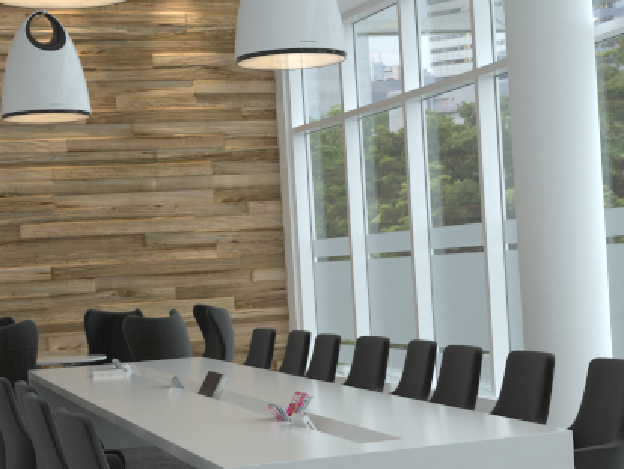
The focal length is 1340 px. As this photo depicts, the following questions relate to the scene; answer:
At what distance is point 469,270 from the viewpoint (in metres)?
12.9

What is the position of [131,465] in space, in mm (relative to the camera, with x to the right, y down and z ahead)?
(-1404, 1799, 10401)

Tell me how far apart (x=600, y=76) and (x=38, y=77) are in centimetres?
542

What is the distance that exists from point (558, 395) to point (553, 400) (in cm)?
5

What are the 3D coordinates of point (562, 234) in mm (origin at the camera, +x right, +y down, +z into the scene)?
(1839, 1, 9766)

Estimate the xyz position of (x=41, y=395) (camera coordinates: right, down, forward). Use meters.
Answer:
(-2.27, 1.36, 11.25)

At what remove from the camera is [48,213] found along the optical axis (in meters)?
16.1

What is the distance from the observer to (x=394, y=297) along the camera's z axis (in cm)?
1459

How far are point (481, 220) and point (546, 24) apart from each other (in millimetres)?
3182

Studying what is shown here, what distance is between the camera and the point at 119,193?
16326 millimetres

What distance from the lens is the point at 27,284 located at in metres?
16.0

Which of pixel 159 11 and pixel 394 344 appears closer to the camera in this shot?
pixel 394 344

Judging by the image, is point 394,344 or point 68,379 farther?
point 394,344

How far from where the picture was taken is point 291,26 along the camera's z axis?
10090 mm

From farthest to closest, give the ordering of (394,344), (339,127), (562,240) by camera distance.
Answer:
(339,127) → (394,344) → (562,240)

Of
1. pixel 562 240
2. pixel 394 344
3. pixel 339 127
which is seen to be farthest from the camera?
pixel 339 127

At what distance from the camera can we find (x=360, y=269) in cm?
1520

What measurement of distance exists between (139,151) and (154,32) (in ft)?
4.85

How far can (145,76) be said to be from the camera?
1645 cm

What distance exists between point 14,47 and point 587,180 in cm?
605

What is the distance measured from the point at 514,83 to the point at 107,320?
6378 millimetres

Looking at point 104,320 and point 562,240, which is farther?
point 104,320

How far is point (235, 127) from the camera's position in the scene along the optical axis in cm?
1673
